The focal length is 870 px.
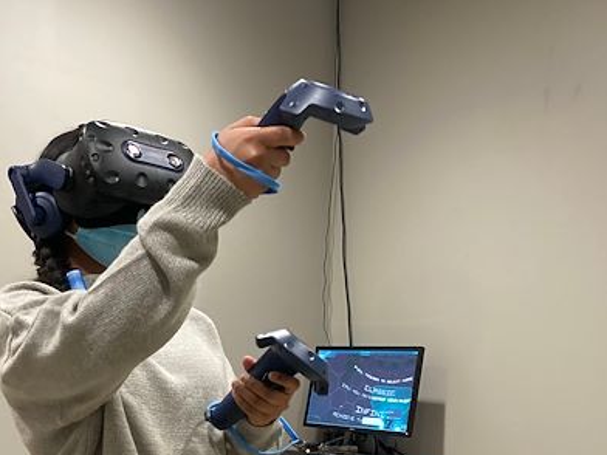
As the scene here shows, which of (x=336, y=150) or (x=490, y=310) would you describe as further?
(x=336, y=150)

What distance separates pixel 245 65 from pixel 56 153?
2.11 meters

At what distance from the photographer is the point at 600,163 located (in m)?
2.58

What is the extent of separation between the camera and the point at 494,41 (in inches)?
114

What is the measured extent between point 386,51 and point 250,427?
92.6 inches

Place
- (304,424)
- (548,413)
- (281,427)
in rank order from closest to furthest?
1. (281,427)
2. (548,413)
3. (304,424)

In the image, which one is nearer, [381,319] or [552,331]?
[552,331]

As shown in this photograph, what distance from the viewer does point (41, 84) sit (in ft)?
8.39

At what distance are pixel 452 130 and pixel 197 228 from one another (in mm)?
2270

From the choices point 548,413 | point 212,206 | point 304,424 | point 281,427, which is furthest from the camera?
point 304,424

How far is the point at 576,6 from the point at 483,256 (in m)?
0.81

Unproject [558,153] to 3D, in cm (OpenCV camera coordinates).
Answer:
(77, -22, 268)

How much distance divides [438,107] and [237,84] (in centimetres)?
71

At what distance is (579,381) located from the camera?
255 cm

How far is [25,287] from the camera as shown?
1011 mm

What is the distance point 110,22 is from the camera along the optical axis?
276 cm

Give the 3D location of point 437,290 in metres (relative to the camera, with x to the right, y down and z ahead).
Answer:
(0.45, 0.21, 2.97)

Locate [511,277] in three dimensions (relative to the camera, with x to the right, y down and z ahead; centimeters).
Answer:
(65, 16, 276)

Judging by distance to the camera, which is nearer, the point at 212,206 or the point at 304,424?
the point at 212,206

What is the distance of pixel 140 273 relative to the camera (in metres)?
0.81

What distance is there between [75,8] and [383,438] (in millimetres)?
1728

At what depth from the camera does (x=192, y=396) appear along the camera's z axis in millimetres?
1111

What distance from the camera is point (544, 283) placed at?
267 cm
